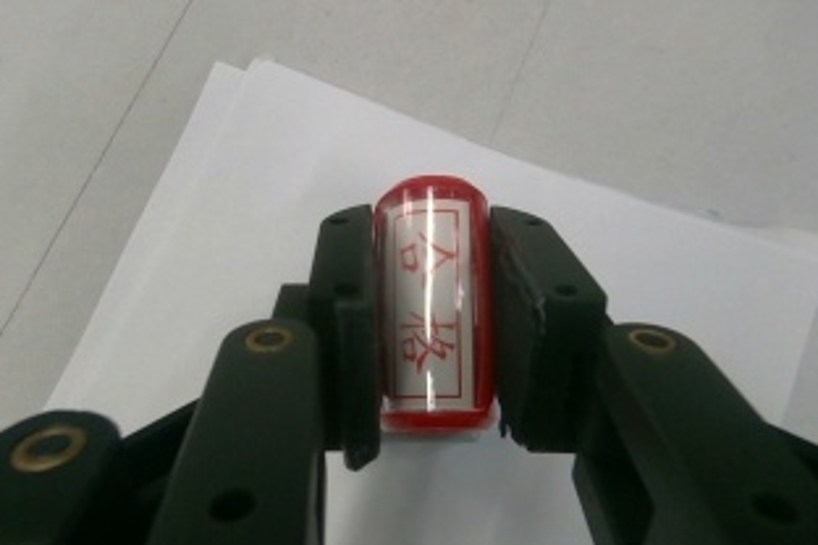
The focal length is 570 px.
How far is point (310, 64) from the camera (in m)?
0.152
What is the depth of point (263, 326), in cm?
8.3
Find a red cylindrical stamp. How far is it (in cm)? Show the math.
Location: (431, 213)
Opposite edges: (430, 176), (438, 430)
Size in the image = √((438 − 430)² + (430 − 176)²) = 254 px
Physical size ≈ 4.8 cm
Depth = focal length × physical size / size in the image = 570 × 4.8 / 254 = 10.8 cm
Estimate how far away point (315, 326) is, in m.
0.086
